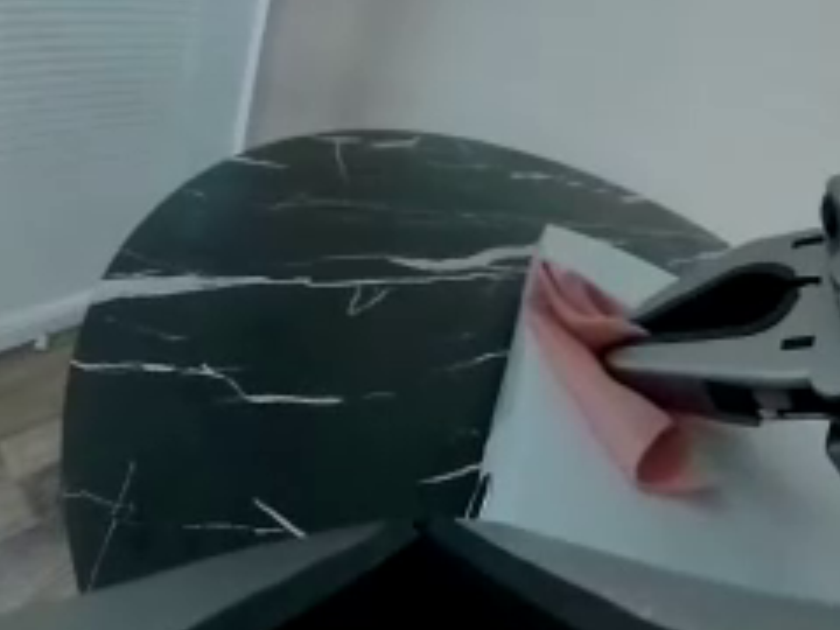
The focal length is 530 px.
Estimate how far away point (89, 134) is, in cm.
92.2
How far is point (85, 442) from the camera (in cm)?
19.9
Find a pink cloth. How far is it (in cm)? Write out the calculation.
Pixel: (579, 320)
Endpoints: (542, 263), (686, 490)
Size in the image = sqrt((686 - 542)^2 + (490 - 263)^2) = 269 px
True size ≈ 12.6 cm
Distance = focal length * true size / size in the image = 530 * 12.6 / 269 = 24.8 cm
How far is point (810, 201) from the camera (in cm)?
81.3
